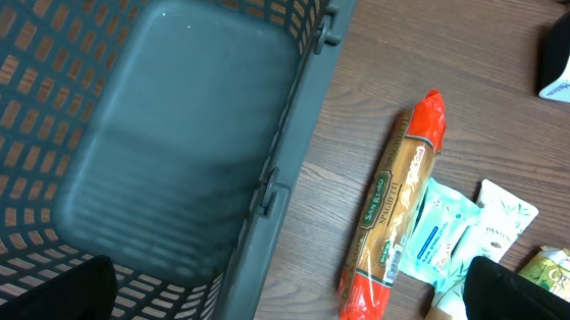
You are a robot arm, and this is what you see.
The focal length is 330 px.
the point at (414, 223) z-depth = 42.3 centimetres
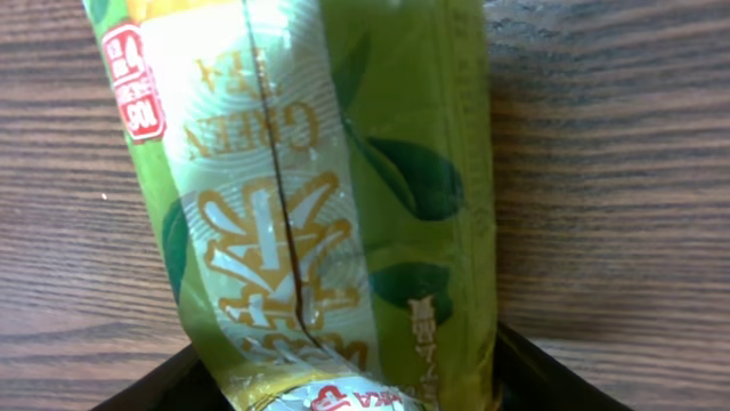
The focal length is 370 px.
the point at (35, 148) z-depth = 11.1 centimetres
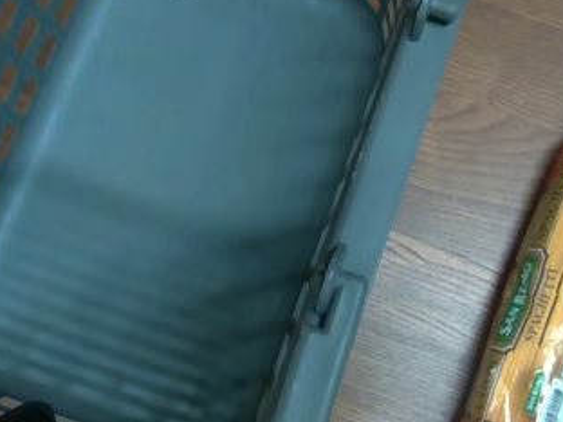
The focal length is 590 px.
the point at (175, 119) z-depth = 45.7 centimetres
